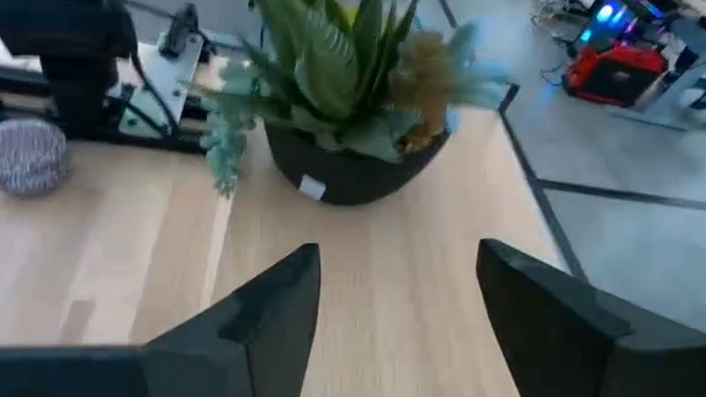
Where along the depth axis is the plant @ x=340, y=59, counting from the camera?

0.174 m.

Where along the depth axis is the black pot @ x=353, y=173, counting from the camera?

0.203 m.

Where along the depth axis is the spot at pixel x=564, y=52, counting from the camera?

3.132 m.

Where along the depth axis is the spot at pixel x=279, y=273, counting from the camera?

0.083 m.

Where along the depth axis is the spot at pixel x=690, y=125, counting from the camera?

2.780 m.

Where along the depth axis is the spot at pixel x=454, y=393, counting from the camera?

0.170 m.

